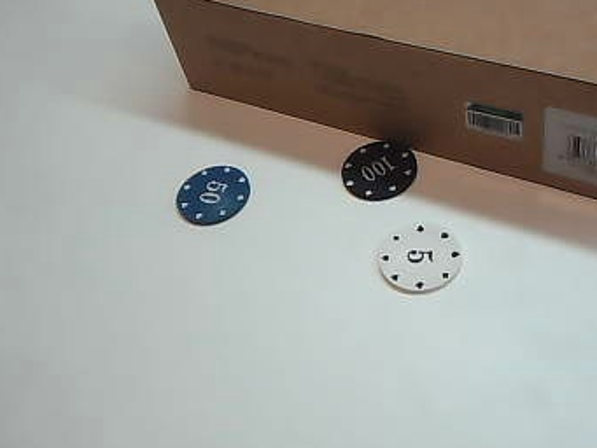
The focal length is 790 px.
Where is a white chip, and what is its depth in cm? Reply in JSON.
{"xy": [419, 258], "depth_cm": 36.5}
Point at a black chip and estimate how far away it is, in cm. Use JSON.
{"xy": [380, 170], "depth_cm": 40.3}
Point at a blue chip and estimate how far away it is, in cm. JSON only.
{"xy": [217, 191], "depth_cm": 41.1}
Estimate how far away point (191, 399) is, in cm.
34.1
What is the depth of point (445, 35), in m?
0.357
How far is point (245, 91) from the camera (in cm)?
44.2
